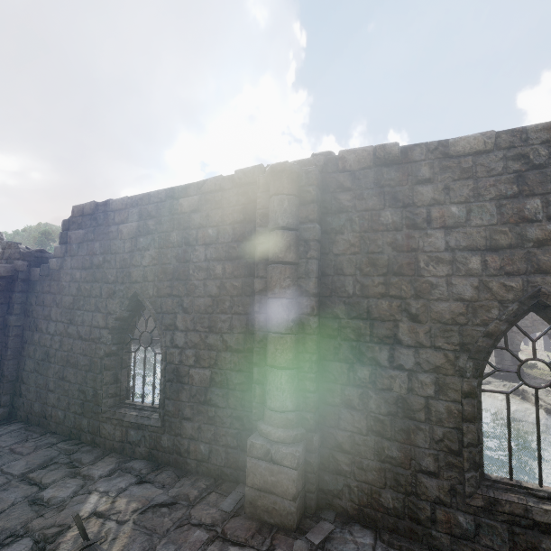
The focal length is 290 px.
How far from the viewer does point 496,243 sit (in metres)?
4.78

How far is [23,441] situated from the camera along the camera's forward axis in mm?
7884

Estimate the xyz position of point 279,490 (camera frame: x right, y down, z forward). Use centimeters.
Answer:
(6, 373, 507)

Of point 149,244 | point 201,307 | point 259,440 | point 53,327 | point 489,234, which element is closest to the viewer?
point 489,234

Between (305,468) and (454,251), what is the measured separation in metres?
4.74

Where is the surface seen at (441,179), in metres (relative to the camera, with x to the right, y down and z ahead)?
(2.93, -1.70, 5.15)

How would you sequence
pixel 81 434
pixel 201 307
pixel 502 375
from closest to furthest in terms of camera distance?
pixel 201 307, pixel 81 434, pixel 502 375

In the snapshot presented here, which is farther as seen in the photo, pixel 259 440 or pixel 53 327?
pixel 53 327

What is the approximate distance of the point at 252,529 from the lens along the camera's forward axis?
5028mm

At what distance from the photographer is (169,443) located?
273 inches

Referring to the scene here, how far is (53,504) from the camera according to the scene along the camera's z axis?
5629 millimetres

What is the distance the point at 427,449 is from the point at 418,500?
865 millimetres

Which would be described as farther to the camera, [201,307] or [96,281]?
[96,281]

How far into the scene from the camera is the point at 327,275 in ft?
19.0

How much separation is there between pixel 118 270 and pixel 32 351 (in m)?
4.43

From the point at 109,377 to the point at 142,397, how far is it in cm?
110

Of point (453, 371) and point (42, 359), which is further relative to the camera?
point (42, 359)

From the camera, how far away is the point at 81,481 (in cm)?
637

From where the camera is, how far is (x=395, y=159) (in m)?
5.32

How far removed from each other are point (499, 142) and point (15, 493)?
11.4 m

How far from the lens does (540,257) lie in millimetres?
4545

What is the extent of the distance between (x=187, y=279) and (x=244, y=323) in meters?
1.88

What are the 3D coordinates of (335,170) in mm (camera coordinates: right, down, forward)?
(1192, -2113, 5806)
